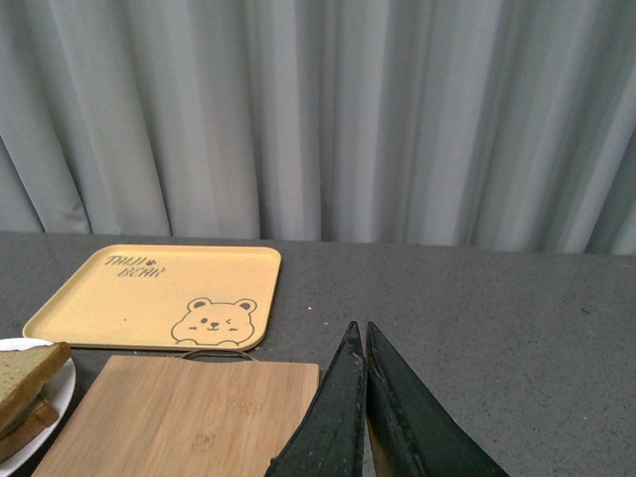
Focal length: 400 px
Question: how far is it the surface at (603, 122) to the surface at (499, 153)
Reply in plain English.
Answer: 145 mm

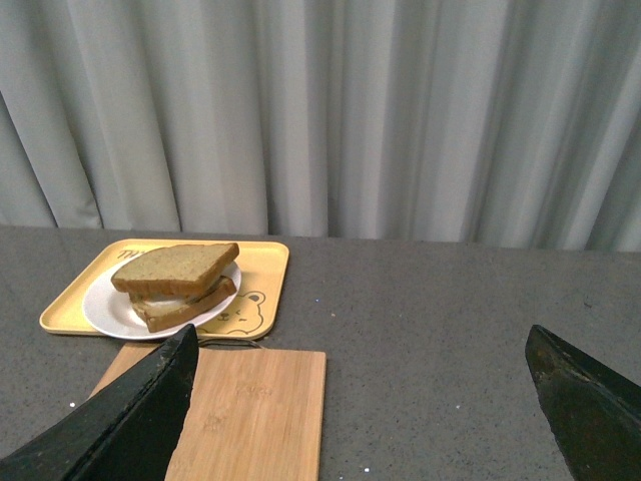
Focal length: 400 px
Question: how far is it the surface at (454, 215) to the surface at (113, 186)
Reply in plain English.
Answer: 600 mm

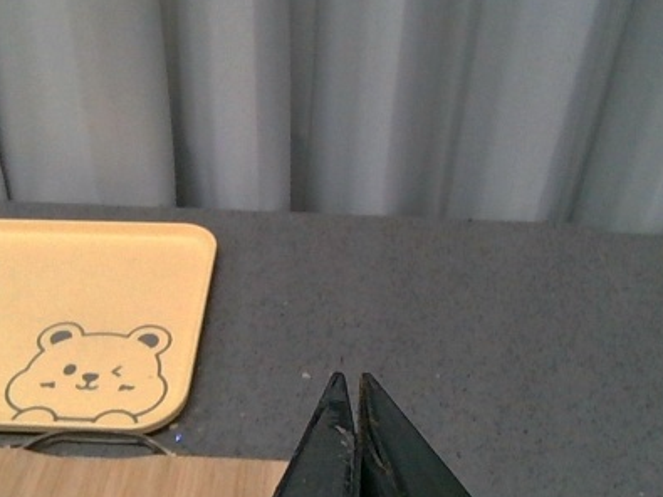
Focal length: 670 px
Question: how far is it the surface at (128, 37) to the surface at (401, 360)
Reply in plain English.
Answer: 335 mm

